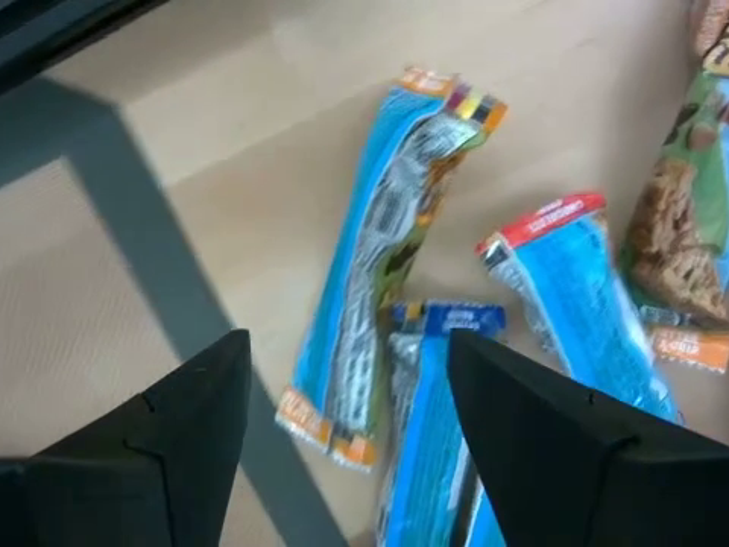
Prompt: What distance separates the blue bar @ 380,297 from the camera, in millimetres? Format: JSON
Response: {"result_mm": 163}

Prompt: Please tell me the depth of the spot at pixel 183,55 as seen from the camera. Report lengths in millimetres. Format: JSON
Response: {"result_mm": 156}

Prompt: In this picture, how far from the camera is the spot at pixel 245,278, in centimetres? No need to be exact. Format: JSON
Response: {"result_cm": 18}

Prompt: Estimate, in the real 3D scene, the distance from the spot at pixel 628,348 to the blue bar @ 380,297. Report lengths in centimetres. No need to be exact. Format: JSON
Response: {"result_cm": 8}

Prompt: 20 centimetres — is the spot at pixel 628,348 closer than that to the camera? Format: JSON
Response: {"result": true}

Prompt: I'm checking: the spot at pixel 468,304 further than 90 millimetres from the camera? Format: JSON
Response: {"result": true}

